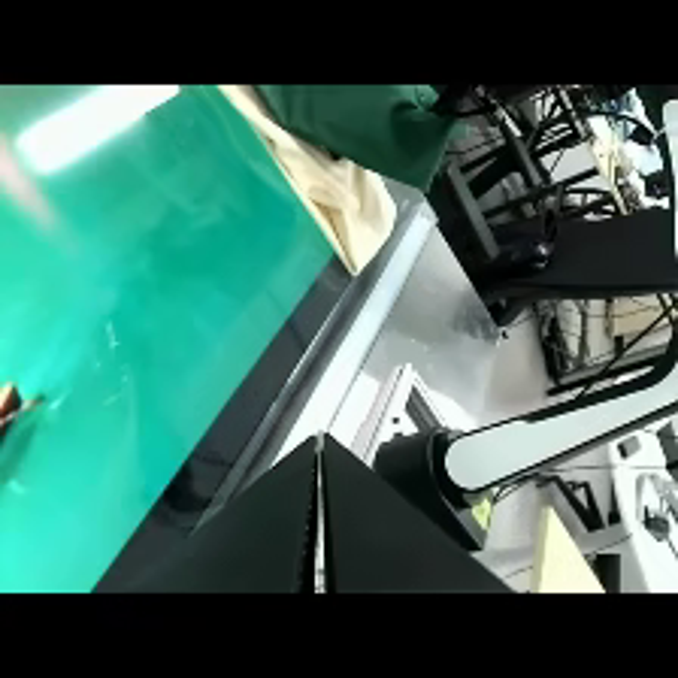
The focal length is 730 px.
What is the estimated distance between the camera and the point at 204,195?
72.7 cm

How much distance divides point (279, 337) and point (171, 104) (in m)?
0.259

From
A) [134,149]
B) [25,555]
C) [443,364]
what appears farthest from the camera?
[443,364]

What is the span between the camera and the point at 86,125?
629mm

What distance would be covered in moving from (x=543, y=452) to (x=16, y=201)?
50.9 centimetres

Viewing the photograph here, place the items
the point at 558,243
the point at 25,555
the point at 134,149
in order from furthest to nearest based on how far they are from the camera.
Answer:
the point at 558,243
the point at 134,149
the point at 25,555

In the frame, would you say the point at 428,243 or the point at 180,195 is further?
the point at 428,243

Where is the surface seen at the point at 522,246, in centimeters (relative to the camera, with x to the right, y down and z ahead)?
(47.0, -23.7, 165.9)

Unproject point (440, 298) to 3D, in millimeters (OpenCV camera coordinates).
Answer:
(189, -80, 1106)

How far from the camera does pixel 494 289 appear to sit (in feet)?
5.635

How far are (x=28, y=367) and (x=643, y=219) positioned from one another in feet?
4.990

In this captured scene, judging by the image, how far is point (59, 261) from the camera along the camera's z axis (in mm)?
565

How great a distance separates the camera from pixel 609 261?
63.41 inches

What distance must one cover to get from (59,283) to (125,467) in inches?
5.96

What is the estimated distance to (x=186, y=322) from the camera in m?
0.658

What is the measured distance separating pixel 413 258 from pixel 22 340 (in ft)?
2.136

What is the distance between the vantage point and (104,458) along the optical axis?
0.549 m

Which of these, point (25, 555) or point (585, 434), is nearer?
point (25, 555)

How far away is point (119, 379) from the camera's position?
0.580 m

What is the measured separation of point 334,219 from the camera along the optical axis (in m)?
0.903

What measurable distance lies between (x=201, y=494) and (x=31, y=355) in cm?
18.7

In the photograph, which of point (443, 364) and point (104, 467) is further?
point (443, 364)

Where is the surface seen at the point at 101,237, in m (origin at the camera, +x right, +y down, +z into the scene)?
(-0.179, -0.094, 0.606)
